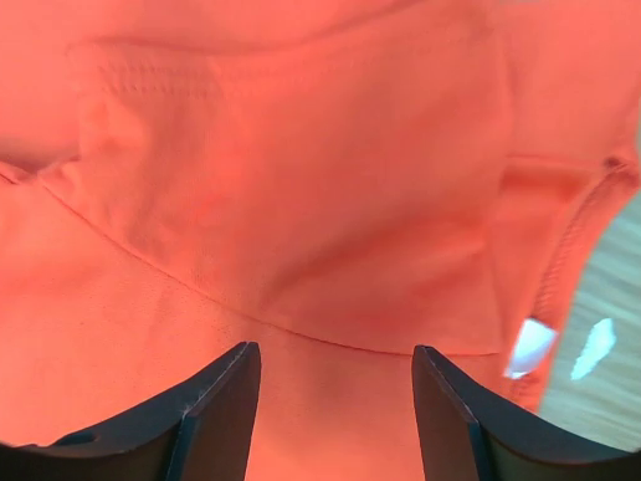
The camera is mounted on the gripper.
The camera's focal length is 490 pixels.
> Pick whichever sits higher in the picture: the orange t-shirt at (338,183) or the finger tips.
the orange t-shirt at (338,183)
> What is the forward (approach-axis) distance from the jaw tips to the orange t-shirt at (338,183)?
2.7 inches
